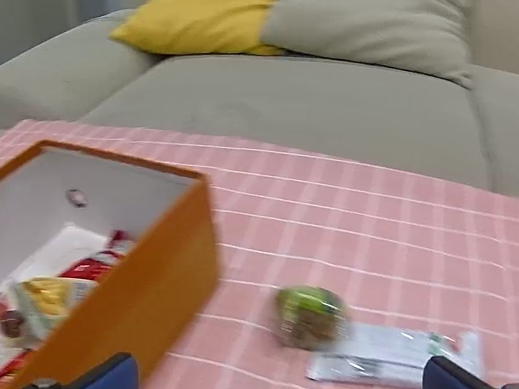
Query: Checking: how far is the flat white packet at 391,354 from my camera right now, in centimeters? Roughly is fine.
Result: 34 centimeters.
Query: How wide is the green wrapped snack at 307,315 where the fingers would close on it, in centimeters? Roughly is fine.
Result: 6 centimeters.
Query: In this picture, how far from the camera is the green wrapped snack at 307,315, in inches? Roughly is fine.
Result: 13 inches.
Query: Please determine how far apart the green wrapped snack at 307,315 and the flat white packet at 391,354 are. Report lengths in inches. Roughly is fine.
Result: 3 inches.
